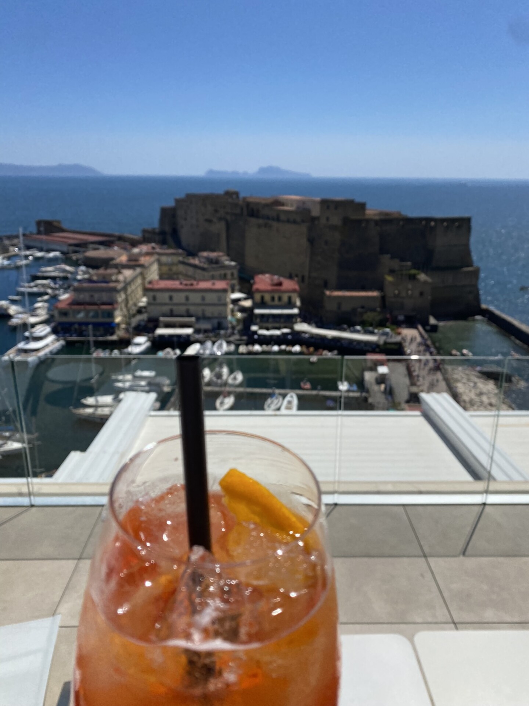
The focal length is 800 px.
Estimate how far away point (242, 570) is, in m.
0.270
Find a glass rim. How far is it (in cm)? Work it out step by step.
Position in the image: (223, 564)
Edge pixels: (108, 501), (320, 503)
Size in pixels = √((320 − 108)² + (503 − 501)²) = 212 px
Real size ≈ 7.5 cm
Depth = focal length × real size ÷ size in pixels = 800 × 7.5 ÷ 212 = 28.3 cm
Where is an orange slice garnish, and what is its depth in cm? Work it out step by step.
Position in the image: (259, 505)
Edge pixels: (220, 479), (301, 533)
Size in pixels = √((301 − 220)² + (533 − 479)²) = 97 px
Real size ≈ 3.6 cm
Depth = focal length × real size ÷ size in pixels = 800 × 3.6 ÷ 97 = 29.7 cm
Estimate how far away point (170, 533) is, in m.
0.302
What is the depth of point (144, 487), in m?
0.316
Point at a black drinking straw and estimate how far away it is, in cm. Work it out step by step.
Position in the image: (193, 451)
Edge pixels: (187, 355), (200, 546)
Size in pixels = √((200 − 187)² + (546 − 355)²) = 191 px
Real size ≈ 6.6 cm
Depth = focal length × real size ÷ size in pixels = 800 × 6.6 ÷ 191 = 27.6 cm
